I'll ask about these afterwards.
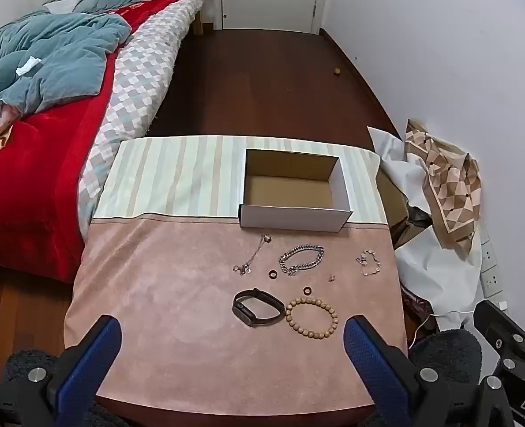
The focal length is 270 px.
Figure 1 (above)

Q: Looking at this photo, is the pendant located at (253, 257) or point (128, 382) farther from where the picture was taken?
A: the pendant located at (253, 257)
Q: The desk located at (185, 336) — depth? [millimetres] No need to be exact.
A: 350 mm
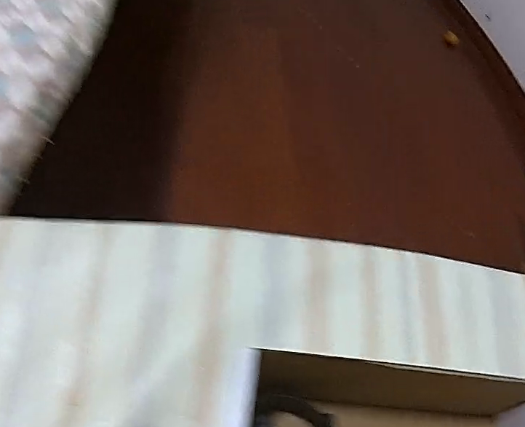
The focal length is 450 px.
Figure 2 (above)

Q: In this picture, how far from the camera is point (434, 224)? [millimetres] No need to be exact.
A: 899 mm
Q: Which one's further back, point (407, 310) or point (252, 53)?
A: point (252, 53)
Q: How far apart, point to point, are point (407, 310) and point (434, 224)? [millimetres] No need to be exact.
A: 678 mm
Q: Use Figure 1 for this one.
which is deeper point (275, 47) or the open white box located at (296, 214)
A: point (275, 47)
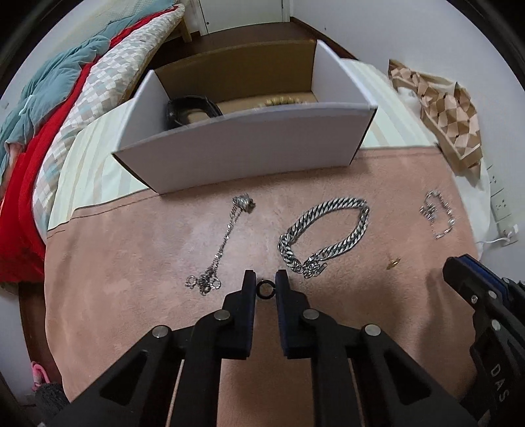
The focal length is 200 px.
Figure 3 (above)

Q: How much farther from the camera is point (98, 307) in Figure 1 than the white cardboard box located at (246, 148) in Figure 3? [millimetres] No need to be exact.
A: 222 mm
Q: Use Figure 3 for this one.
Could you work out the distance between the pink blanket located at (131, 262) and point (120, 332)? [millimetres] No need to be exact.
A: 69 mm
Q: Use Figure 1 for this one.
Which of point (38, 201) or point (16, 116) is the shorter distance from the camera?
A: point (38, 201)
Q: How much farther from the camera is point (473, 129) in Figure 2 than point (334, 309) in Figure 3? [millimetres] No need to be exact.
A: 996 mm
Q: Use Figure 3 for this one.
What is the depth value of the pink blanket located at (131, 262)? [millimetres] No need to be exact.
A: 148 mm
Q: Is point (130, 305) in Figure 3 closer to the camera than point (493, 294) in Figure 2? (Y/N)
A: Y
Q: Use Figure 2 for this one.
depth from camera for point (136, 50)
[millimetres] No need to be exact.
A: 1172 mm
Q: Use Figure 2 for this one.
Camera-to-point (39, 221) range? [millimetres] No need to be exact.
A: 291 mm
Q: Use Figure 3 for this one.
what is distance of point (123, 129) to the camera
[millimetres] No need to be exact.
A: 109 mm
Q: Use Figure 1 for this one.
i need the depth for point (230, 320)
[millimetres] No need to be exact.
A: 371 mm
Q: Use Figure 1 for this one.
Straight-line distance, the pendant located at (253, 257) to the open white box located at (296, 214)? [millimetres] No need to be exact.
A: 94 mm
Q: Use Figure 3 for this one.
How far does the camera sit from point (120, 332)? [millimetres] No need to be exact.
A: 127 mm
